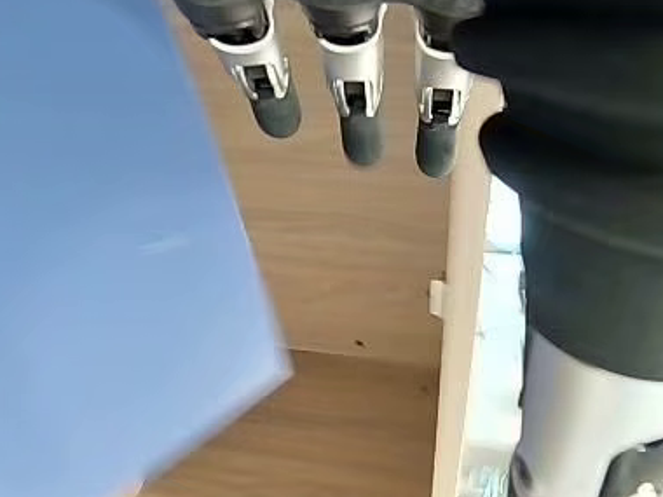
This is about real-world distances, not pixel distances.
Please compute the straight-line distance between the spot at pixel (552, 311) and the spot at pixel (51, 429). about 202 mm
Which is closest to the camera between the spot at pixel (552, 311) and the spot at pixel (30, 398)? the spot at pixel (552, 311)
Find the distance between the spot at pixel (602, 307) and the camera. about 64 mm
